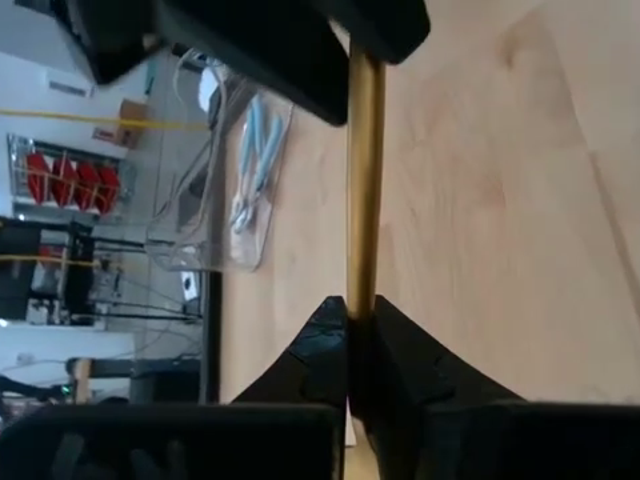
distance camera to the surface at (296, 54) - 11.1 cm
direct distance the surface at (115, 175)–the surface at (442, 139) - 507.0 cm
depth at the surface at (34, 240) - 256.9 cm
the surface at (402, 324) distance to camera - 8.6 cm
the surface at (442, 139) depth from viewpoint - 29.0 cm
nearer item, the surface at (399, 70) vs the surface at (483, 76) - the surface at (483, 76)
